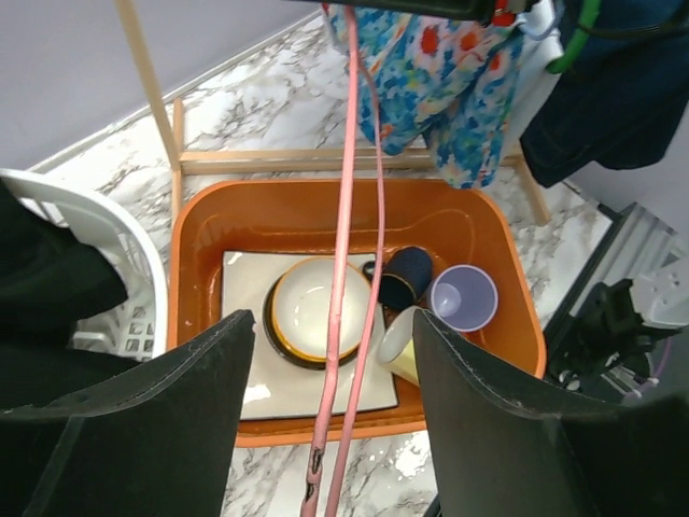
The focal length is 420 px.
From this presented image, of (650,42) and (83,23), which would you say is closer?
(650,42)

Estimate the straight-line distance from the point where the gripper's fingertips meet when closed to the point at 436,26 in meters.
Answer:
0.258

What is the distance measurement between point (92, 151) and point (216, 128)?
0.193 metres

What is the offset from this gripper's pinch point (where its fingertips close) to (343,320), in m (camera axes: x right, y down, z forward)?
(0.003, 0.044, 0.316)

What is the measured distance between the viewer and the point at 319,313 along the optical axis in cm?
46.8

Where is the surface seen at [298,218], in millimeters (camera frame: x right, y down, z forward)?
(-63, -59, 549)

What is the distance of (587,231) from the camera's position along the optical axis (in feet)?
2.436

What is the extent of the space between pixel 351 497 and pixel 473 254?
1.114ft

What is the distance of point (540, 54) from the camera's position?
353 millimetres

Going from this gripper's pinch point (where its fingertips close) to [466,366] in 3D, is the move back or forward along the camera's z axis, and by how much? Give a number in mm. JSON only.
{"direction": "back", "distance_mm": 59}

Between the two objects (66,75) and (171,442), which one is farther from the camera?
(66,75)

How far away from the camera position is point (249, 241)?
563mm

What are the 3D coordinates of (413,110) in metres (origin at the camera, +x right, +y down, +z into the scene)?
(0.059, -0.135, 0.370)

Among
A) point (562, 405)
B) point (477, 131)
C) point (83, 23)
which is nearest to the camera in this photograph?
point (562, 405)

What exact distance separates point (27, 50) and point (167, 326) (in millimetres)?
417

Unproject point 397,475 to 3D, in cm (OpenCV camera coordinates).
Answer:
(6.2, 26.0, 51.5)

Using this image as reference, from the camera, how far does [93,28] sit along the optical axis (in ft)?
1.840

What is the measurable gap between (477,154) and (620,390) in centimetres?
47.2

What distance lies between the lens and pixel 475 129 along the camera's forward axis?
14.01 inches

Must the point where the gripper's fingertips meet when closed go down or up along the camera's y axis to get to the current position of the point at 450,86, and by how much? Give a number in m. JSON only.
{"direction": "up", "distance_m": 0.160}

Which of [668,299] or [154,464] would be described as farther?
[668,299]

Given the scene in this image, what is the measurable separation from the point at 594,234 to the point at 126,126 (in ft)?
2.685

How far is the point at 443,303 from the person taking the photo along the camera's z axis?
533 millimetres

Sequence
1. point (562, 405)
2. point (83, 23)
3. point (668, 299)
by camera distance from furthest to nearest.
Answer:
point (83, 23) → point (668, 299) → point (562, 405)

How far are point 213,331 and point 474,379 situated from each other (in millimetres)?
72

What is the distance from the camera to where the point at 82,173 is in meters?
0.629

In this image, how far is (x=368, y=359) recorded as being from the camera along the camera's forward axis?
1.759ft
